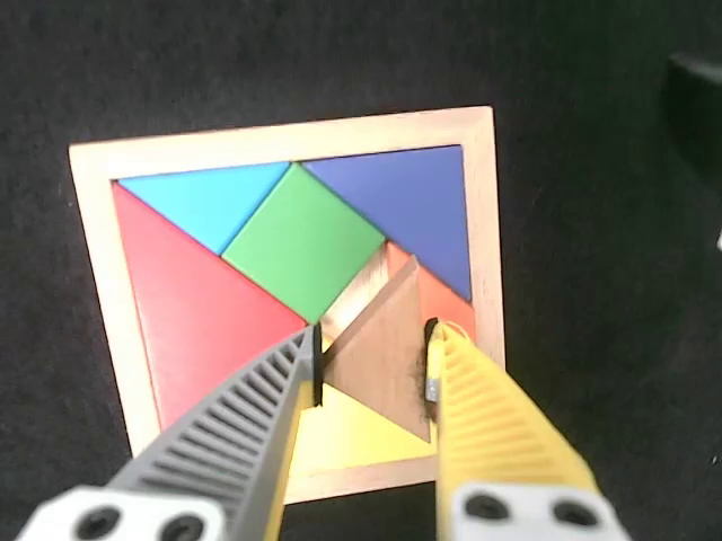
Q1. Depth to the square wooden tray at (282, 141), please. Answer in cm. Reply in plain English.
A1. Maybe 15.2 cm.

Q2. Say how far the square wooden tray at (282, 141) is from the red triangle at (197, 321). Answer in cm. Reply in plain English.
A2. That's roughly 6.0 cm.

Q3. Length of the straight line joining the light blue triangle at (209, 203) and the spot at pixel (73, 319)? Answer in cm. Reply in plain English.
A3. That's roughly 5.5 cm.

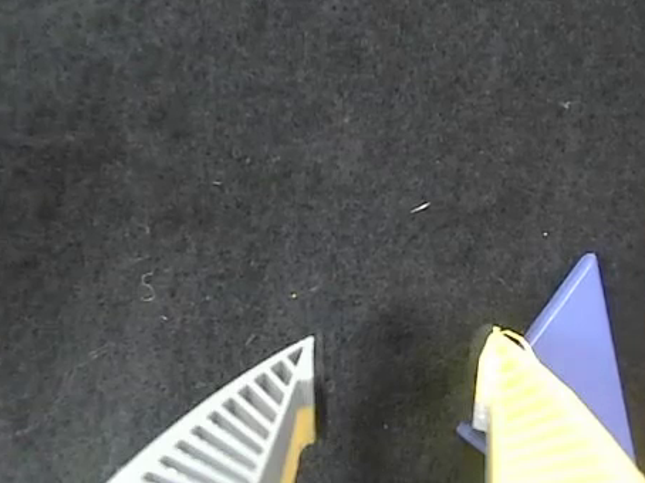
Q4. Depth to the purple triangle at (581, 338), please. Answer in cm. Reply in plain English.
A4. Maybe 13.6 cm.

Q5. Say how far the purple triangle at (581, 338) is from the spot at pixel (453, 223). Answer in cm. Reply in plain English.
A5. That's roughly 3.7 cm.

Q6. Length of the straight line joining the spot at pixel (549, 203) and the spot at pixel (340, 476)? Answer in cm. Reply in plain English.
A6. That's roughly 7.7 cm.

